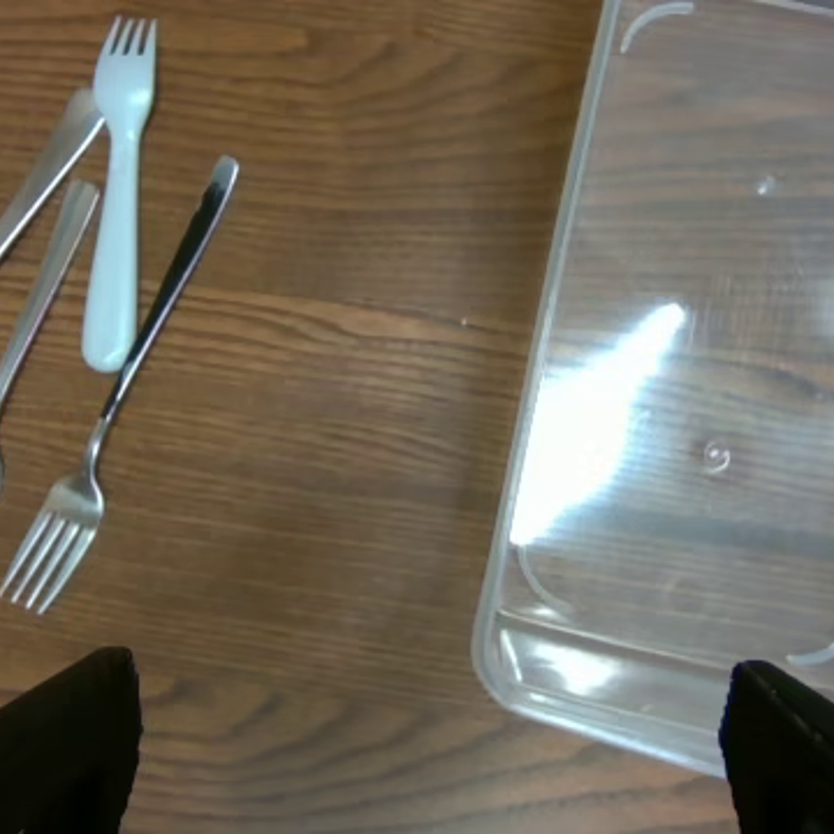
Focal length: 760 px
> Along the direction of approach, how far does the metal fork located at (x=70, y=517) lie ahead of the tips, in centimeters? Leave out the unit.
18.7
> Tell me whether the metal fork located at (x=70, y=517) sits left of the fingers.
Yes
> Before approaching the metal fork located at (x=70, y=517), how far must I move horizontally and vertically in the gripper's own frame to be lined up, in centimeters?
left 14.9; down 9.9
